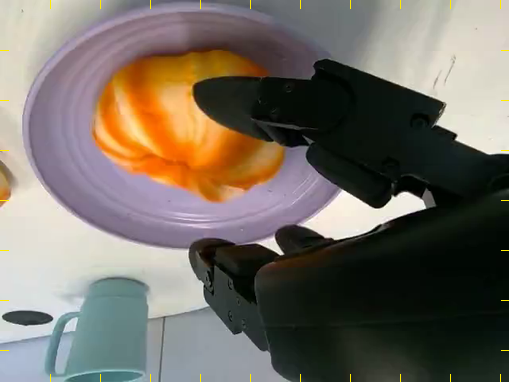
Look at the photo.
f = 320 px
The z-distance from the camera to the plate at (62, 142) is 17.6 cm.
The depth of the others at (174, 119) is 14.2 cm.
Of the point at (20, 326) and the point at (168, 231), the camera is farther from the point at (20, 326).
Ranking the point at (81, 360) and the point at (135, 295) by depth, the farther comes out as the point at (135, 295).
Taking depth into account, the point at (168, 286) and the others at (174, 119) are 27.7 cm apart.
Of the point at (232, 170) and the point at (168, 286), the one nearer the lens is the point at (232, 170).
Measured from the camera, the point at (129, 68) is 14.1 cm away.
